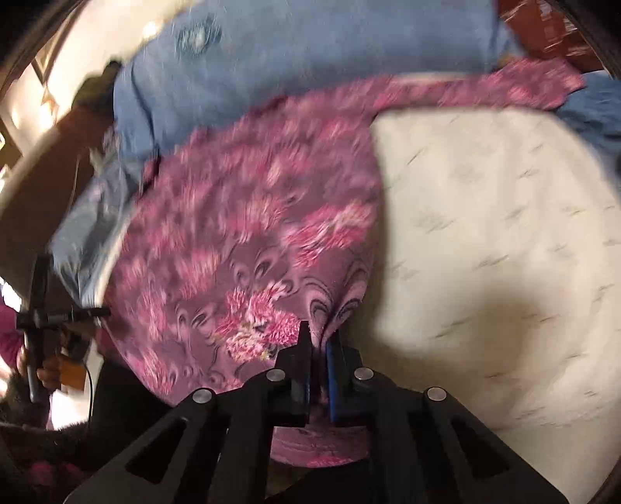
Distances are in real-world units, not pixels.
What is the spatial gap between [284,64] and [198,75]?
22.8 centimetres

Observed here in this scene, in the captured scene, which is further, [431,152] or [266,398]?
[431,152]

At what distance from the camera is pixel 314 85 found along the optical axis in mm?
383

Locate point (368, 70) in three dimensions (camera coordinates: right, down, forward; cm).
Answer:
(10.0, -36.7, 33.8)

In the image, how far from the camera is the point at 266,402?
6.6 centimetres

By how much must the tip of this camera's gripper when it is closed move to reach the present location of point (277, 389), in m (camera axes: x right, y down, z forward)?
(-0.014, 0.007, -0.055)

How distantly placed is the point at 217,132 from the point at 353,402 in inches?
21.12

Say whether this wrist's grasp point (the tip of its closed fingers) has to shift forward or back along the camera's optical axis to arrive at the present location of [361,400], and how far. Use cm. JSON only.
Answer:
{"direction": "back", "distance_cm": 5.9}

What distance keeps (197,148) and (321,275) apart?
0.432 metres

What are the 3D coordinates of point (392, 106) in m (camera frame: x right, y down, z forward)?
(0.096, -0.195, 0.241)

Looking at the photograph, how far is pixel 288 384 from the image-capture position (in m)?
0.077

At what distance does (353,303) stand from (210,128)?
582mm

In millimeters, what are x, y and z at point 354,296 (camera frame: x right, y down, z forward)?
(21, 19, 132)

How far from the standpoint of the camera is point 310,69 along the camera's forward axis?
1.183ft

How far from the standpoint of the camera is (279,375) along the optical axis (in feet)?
0.261

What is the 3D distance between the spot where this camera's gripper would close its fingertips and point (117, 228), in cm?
60.5

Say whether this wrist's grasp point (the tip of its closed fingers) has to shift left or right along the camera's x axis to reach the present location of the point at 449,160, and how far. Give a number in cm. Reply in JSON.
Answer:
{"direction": "right", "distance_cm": 11.6}

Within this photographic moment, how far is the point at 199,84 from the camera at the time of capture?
410 mm

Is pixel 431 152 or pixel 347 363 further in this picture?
pixel 431 152

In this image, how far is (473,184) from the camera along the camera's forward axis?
0.155m

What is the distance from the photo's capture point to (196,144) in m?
0.416

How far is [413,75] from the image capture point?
11.81 inches

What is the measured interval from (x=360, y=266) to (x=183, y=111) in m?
0.636

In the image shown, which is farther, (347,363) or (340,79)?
(340,79)

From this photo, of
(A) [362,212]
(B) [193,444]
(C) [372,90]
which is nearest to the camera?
(B) [193,444]

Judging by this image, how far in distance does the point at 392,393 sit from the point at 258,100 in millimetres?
558

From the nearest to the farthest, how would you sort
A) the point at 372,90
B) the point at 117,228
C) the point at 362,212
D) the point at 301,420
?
the point at 301,420 < the point at 362,212 < the point at 372,90 < the point at 117,228
